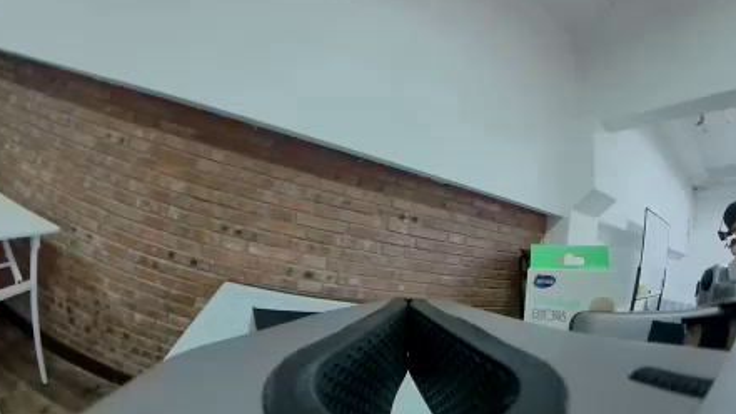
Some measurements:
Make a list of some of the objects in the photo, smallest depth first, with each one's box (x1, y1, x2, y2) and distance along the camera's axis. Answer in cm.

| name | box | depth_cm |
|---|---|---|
| green and white box | [524, 245, 614, 331] | 17.9 |
| small white table | [165, 282, 352, 357] | 64.9 |

